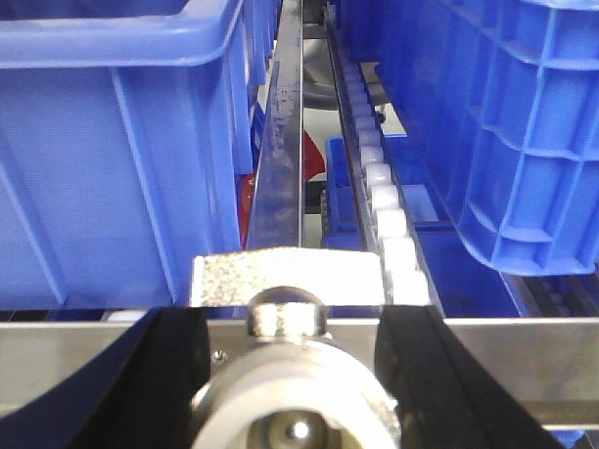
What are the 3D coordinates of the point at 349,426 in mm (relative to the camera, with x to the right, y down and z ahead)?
(9, 35, 86)

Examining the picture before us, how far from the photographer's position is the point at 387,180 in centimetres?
41.0

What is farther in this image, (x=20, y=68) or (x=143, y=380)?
(x=20, y=68)

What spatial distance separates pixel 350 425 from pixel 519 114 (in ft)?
0.71

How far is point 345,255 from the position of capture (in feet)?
0.36

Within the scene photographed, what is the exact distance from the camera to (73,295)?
27.6cm

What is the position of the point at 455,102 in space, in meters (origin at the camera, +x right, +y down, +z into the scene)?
(0.109, -0.086, 0.339)

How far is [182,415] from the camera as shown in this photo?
0.266 ft

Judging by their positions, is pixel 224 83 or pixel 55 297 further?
pixel 55 297

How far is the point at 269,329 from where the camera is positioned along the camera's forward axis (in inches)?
4.05

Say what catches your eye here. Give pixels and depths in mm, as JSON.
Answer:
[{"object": "valve", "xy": [293, 411], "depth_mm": 92}]

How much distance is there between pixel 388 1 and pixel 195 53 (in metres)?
0.42

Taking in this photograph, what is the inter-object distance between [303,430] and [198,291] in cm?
3.6

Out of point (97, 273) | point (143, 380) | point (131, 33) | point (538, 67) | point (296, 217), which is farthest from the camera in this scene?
point (296, 217)

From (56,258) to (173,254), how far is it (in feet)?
0.21

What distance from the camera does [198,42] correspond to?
18.7 centimetres

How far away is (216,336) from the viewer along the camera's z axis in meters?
0.26

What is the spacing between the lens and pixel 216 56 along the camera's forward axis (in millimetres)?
195
